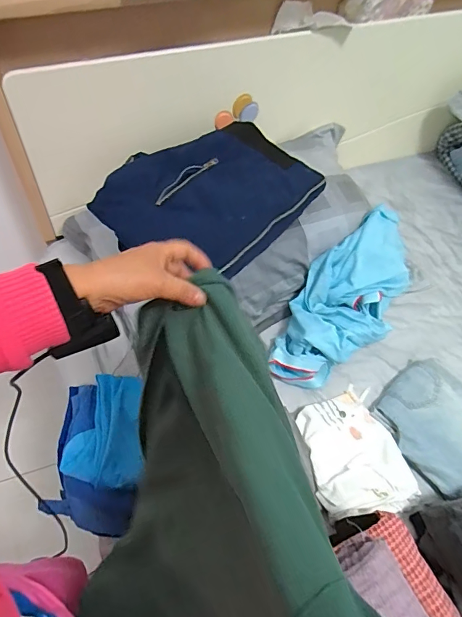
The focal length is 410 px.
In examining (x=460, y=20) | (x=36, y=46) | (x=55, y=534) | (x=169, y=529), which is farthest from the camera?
(x=55, y=534)

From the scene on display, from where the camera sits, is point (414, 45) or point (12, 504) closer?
point (414, 45)

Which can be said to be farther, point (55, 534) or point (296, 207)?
point (55, 534)

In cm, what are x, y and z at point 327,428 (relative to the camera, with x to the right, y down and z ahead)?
(16.7, 21.1, 75.8)

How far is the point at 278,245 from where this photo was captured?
861 mm

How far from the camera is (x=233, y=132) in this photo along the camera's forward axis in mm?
862

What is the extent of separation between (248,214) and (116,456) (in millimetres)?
464

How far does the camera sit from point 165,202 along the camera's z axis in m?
0.717

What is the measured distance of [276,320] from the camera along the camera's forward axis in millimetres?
917

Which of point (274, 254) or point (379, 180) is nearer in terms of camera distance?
point (274, 254)

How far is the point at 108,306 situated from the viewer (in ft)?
1.242

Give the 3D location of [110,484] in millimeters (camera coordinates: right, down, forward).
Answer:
(-187, 268, 628)

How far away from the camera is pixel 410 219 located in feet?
3.717

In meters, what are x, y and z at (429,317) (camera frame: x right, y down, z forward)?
(0.435, 0.016, 0.958)

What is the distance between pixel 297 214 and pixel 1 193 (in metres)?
0.715

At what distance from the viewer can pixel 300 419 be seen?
776mm

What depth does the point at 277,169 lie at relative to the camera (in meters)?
0.796

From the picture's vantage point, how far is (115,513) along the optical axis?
63.6 cm

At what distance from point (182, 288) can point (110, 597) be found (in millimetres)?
418

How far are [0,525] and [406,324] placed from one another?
3.792ft

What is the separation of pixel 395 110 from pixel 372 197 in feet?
0.757

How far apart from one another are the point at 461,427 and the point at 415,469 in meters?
0.116

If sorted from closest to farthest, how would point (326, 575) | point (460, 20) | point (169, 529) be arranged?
point (326, 575) < point (169, 529) < point (460, 20)
